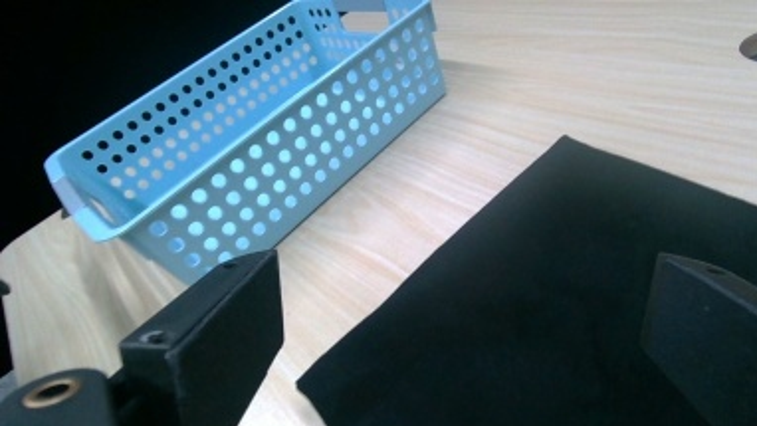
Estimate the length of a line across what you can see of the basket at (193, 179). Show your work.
Physical span ~ 28.0 cm
Opposite edges: (99, 240), (434, 25)
Span in the image = sqrt((434 - 99)**2 + (240 - 25)**2) = 398 px
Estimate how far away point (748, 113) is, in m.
0.269
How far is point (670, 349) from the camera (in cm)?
8.3
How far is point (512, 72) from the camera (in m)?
0.390
